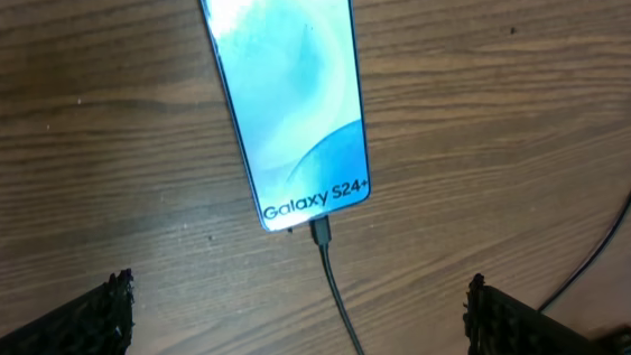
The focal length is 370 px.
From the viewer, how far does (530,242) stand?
338 mm

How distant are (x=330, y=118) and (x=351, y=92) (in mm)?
19

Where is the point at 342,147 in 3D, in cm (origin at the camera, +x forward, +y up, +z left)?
(22.1, 1.8, -1.6)

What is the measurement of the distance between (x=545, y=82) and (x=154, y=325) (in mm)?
322

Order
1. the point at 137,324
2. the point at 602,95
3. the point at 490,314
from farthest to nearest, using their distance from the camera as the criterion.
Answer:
1. the point at 602,95
2. the point at 137,324
3. the point at 490,314

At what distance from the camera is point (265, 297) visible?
258mm

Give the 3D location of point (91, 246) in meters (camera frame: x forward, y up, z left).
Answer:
(0.202, -0.040, 0.128)

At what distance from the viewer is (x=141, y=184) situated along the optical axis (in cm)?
19.8

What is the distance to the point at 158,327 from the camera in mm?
238

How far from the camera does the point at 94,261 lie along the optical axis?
8.11 inches

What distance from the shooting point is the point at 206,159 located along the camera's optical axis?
0.205 m

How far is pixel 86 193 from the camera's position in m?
0.190

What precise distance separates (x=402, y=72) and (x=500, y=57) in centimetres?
7.5

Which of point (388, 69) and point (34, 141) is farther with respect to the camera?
point (388, 69)

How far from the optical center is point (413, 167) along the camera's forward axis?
0.844 ft

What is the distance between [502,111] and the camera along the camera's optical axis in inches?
10.43

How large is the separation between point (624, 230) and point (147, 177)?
1.489 feet

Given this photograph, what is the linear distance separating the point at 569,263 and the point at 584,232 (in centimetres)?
3.7

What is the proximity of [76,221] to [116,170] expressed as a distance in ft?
0.121

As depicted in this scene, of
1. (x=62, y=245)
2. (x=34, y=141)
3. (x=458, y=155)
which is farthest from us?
(x=458, y=155)

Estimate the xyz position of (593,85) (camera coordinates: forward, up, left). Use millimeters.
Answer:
(286, 71, -215)

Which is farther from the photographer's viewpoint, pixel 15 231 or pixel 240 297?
pixel 240 297

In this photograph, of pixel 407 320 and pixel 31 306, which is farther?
pixel 407 320
